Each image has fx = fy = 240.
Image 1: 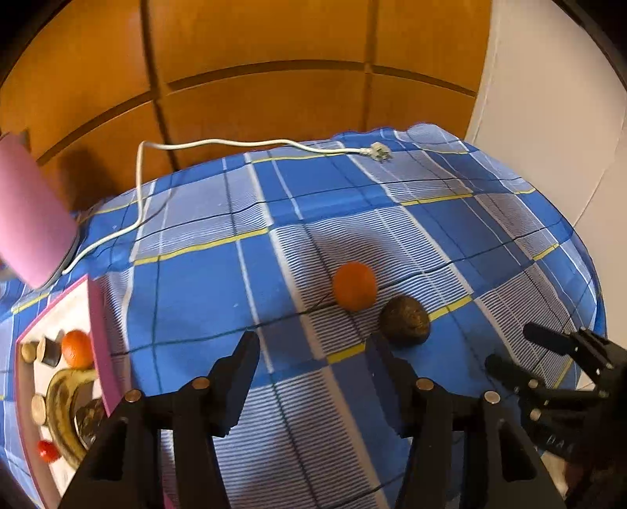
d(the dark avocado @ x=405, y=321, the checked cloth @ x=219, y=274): 17.5 cm
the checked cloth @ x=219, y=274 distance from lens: 22.6 cm
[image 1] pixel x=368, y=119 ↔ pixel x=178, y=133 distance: 38.1 cm
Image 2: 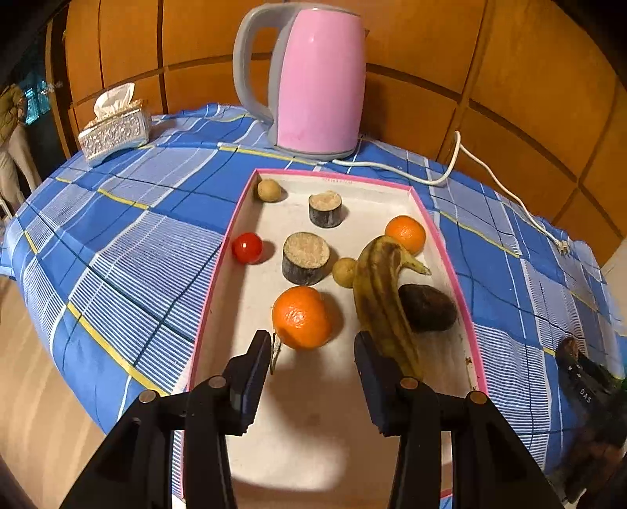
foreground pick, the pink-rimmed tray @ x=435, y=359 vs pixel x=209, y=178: the pink-rimmed tray @ x=435, y=359
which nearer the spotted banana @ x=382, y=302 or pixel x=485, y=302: the spotted banana @ x=382, y=302
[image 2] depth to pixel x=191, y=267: 19.7 cm
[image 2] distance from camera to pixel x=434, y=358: 16.3 cm
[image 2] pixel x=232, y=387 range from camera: 7.3 cm
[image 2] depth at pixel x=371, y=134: 44.5 cm
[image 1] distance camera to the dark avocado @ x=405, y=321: 17.7 cm
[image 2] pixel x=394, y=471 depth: 11.0 cm
